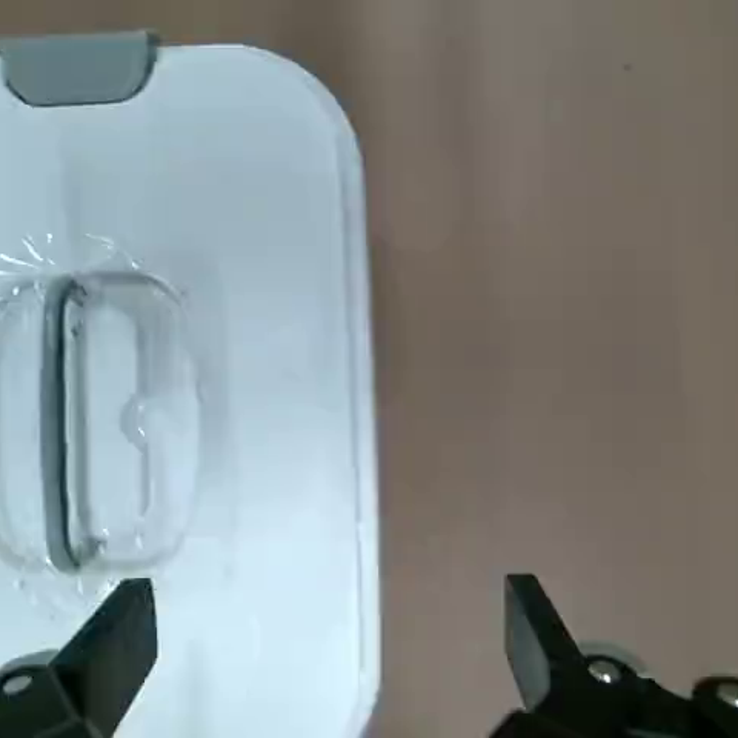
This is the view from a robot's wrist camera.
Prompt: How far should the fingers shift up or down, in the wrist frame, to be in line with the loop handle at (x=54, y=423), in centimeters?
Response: 2.2 cm up.

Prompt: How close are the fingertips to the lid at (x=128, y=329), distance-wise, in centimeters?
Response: About 15.7 cm.

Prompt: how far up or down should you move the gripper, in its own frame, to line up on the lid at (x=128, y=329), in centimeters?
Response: 6.1 cm up.

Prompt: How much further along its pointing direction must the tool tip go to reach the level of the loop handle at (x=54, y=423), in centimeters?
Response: About 9.4 cm.

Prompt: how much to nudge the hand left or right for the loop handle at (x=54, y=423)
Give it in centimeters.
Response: 12.3 cm to the left.

